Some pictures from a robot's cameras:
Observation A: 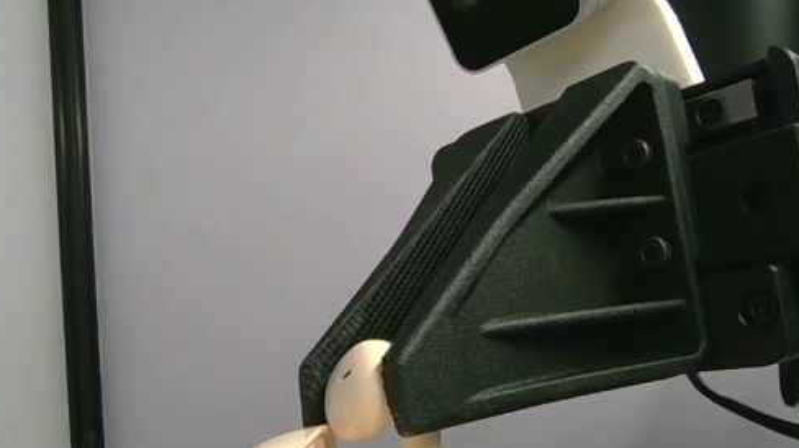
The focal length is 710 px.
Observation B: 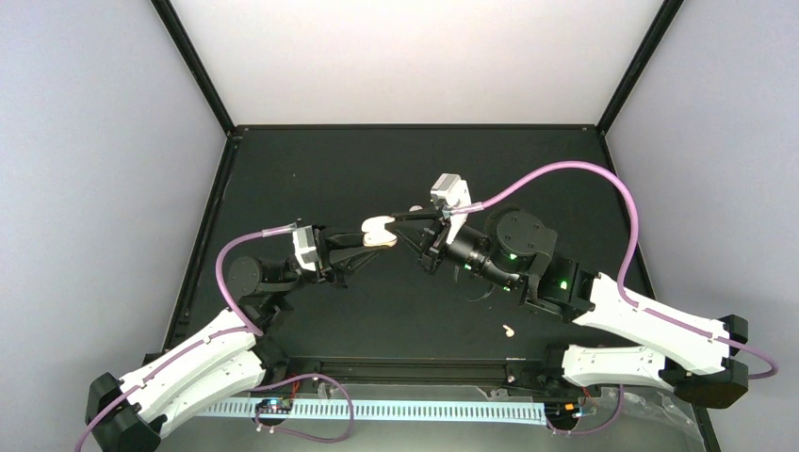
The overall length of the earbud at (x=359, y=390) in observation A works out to 0.016 m.
